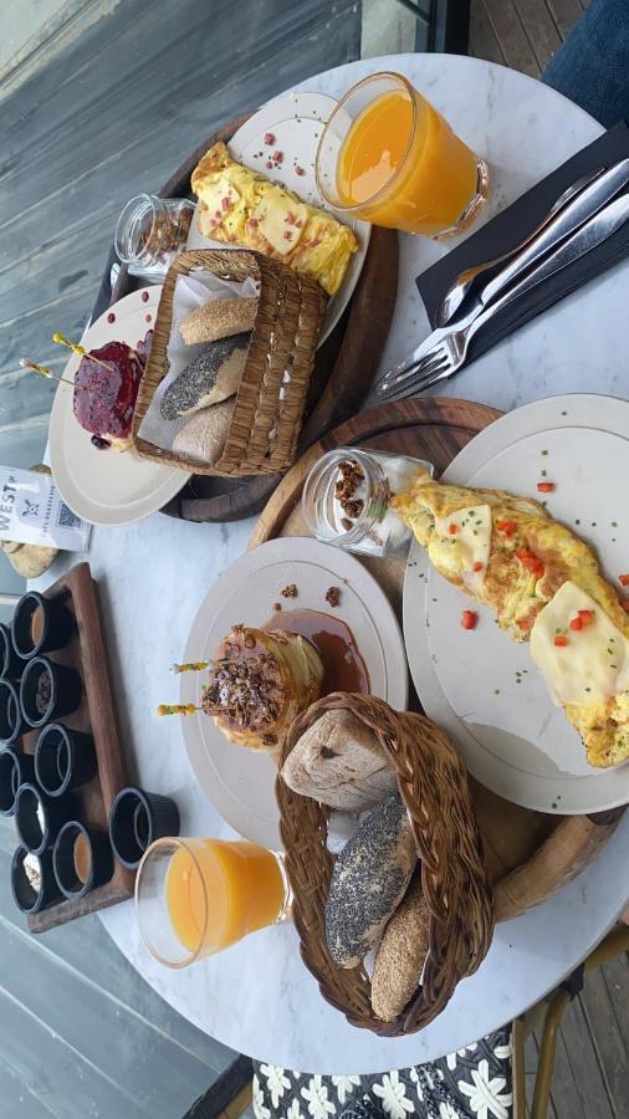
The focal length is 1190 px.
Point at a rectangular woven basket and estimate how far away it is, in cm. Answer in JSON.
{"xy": [262, 363], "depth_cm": 76.5}
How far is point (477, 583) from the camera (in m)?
0.69
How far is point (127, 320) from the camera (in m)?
0.99
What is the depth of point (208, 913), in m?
0.81
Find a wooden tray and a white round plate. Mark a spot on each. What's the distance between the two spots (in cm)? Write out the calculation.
Wooden tray: pixel (328, 374), depth ≈ 83.7 cm
White round plate: pixel (255, 607), depth ≈ 85.5 cm
Offset across the image ≈ 17.2 cm
Depth offset = 85.5 - 83.7 = 1.8 cm
Straight-line distance = sqrt(offset across the image^2 + depth offset^2) = sqrt(17.2^2 + 1.8^2) = 17.3 cm
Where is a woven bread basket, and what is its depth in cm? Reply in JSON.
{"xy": [435, 853], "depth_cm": 62.6}
